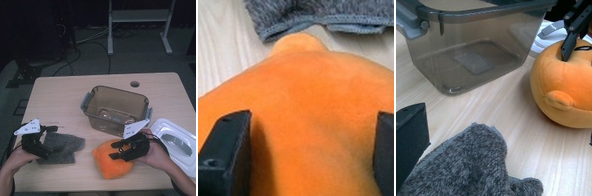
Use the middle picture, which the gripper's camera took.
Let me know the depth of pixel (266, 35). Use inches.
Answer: 9.6 in
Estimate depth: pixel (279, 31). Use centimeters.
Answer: 25.0 cm
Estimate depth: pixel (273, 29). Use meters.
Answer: 0.245 m
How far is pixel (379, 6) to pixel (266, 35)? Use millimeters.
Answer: 81 mm
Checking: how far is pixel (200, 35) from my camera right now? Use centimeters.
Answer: 27.2 cm
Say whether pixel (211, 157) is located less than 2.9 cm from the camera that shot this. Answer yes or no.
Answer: no
